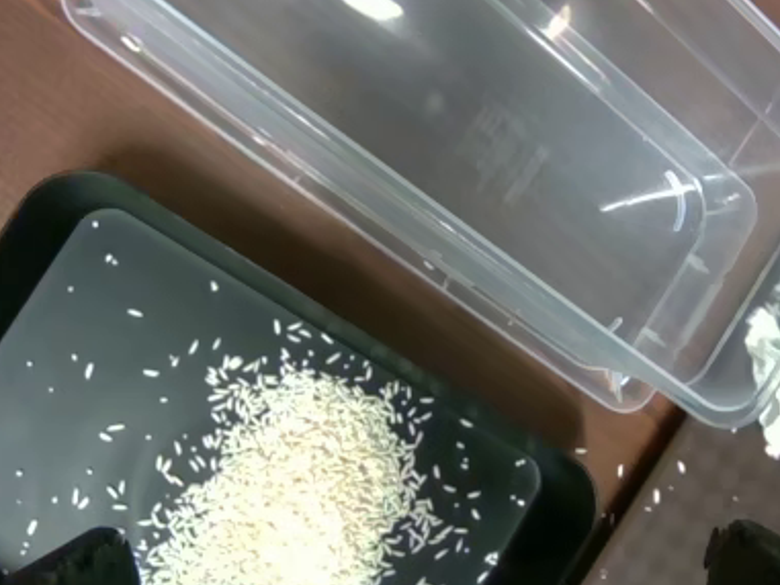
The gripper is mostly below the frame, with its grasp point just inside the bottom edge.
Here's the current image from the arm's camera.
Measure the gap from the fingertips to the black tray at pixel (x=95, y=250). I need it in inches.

9.2

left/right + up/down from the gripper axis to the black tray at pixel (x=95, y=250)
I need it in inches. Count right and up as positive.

[-5.3, -0.8]

